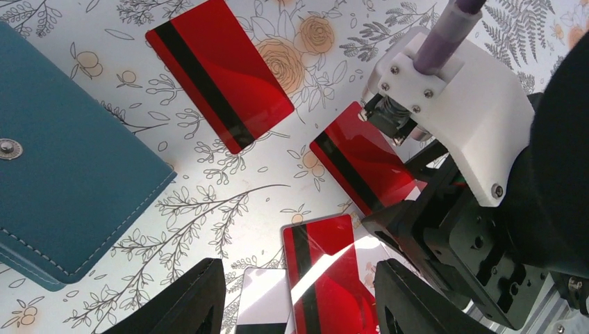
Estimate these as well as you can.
Q: Would nudging the camera leftward bring the card holder at (x=85, y=177) closer to the middle of the view?
A: yes
Q: Suppose a check flags an error unless the red card at (x=201, y=43) sits right of the gripper from the camera's view. Would the check pass?
A: no
